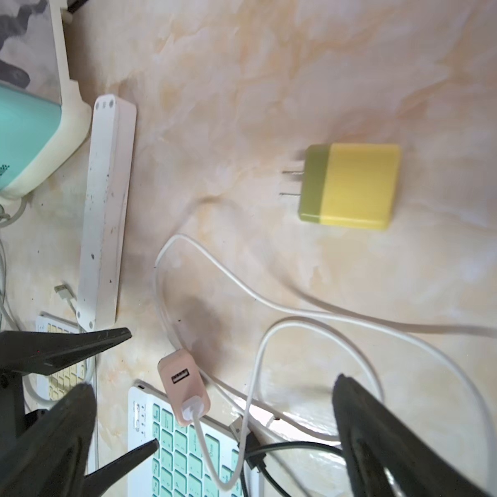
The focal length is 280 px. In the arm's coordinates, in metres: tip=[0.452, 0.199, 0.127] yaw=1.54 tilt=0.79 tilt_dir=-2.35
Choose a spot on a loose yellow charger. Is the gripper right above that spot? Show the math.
Loose yellow charger: at (351, 185)
Where the gripper would land: (313, 328)
Gap right in the image ~ 0.029 m
Gap up in the image ~ 0.080 m
Image right, in the arm's axes = (cos(yaw), sin(yaw)) = (cos(1.54), sin(1.54)) = (0.031, 1.000)
Image up, in the arm's axes = (-sin(yaw), cos(yaw)) = (-1.000, 0.031)
Move = gap right * image right + gap up * image up = 0.029 * (0.031, 1.000) + 0.080 * (-1.000, 0.031) = (-0.079, 0.031) m
New position = tip + move = (0.452, 0.199) + (-0.079, 0.031) = (0.373, 0.230) m
Length of the move = sqrt((-0.079)**2 + 0.031**2) = 0.085 m
Lined up (within 0.02 m)? 0.085 >= 0.02, so no
